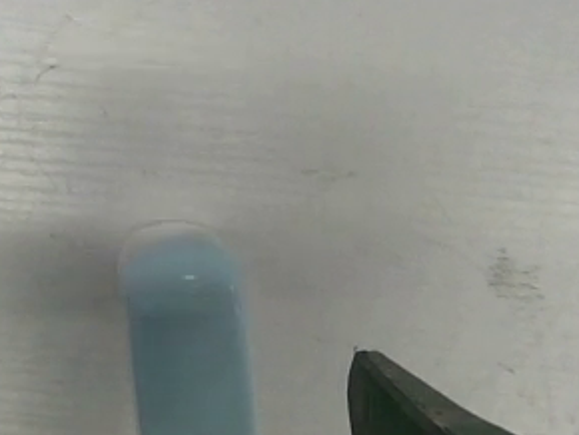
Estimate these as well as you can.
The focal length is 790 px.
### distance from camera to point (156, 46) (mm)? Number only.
214

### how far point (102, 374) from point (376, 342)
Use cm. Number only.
8.1

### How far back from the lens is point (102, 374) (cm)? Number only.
21.8

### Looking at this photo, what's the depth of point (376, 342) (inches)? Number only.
9.2

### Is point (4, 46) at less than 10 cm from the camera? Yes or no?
no

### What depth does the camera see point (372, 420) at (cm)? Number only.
13.1

